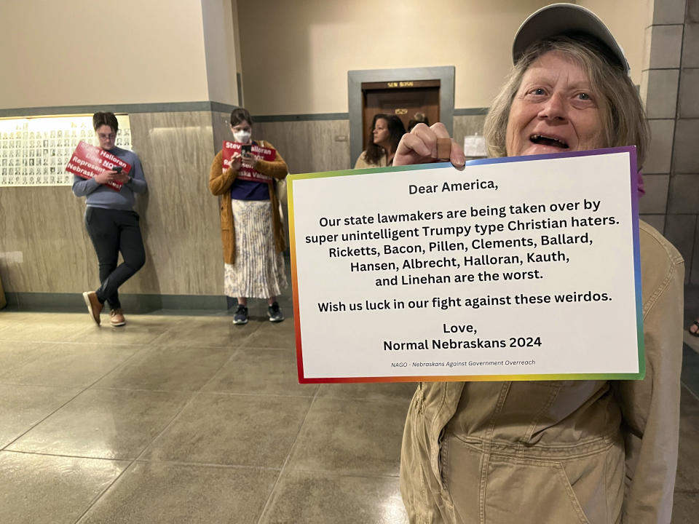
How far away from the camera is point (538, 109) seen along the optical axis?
0.77m

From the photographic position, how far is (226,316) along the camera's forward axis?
389 cm

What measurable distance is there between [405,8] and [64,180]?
3.87 m

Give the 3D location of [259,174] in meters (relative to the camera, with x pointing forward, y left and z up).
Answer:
(3.47, 0.66, 0.64)

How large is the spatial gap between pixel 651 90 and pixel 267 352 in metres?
3.25

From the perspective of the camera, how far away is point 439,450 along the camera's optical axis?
2.50 ft

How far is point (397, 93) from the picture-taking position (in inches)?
220

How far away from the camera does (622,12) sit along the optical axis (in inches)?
147

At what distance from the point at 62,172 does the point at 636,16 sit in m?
4.73

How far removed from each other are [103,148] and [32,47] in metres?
1.18

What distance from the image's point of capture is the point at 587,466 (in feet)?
2.31

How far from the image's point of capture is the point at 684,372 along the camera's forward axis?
2.68 meters

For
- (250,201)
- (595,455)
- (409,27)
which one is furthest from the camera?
(409,27)

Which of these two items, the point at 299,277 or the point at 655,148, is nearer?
the point at 299,277

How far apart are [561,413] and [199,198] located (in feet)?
11.9

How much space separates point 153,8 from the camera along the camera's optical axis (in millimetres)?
3646

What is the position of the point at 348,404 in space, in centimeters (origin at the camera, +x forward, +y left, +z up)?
(243, 1, -73)

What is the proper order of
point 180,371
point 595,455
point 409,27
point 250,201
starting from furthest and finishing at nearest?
1. point 409,27
2. point 250,201
3. point 180,371
4. point 595,455

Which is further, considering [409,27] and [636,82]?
[409,27]

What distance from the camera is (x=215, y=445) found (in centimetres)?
211

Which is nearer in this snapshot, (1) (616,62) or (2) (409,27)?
(1) (616,62)

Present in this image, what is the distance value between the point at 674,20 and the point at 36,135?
5021 mm

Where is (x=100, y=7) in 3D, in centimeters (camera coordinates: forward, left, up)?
(370, 195, 198)
